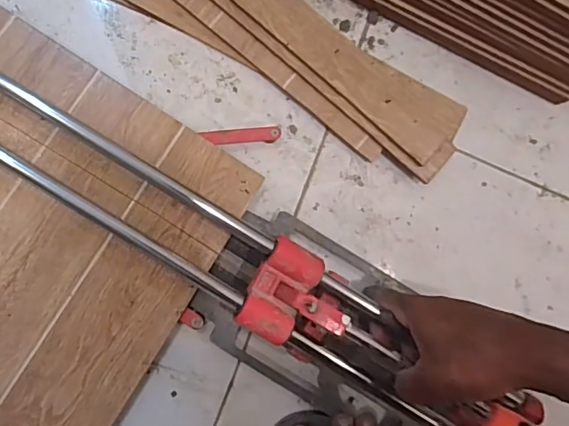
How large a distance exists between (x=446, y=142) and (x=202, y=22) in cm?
28.8

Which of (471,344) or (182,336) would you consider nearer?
(471,344)

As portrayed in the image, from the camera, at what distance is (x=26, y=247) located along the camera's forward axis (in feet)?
1.42

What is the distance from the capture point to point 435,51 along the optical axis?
599 millimetres

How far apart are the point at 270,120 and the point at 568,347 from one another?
31.4cm

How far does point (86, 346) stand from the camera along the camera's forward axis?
44.5cm

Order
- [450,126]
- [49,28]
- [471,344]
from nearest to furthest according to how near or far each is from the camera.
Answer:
[471,344] → [49,28] → [450,126]

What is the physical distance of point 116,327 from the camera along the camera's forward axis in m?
0.45

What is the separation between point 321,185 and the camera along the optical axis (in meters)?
0.55

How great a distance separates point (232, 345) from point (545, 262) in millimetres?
360

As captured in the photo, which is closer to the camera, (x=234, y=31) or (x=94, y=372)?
(x=94, y=372)

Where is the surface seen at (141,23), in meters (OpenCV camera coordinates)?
(-0.155, -0.206, 0.502)

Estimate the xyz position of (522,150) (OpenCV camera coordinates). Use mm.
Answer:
(256, -75, 622)

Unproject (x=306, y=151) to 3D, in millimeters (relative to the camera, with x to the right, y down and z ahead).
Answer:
(19, -68, 550)

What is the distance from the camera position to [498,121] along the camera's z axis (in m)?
0.62

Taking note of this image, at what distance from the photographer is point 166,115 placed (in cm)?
47.7

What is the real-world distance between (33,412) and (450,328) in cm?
36.2

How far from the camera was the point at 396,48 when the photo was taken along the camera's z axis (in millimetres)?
587

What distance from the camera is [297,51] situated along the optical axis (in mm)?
517

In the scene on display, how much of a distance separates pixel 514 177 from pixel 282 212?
273 mm

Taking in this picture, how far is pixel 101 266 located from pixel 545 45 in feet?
1.59

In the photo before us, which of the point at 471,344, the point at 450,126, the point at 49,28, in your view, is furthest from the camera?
the point at 450,126

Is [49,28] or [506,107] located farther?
[506,107]
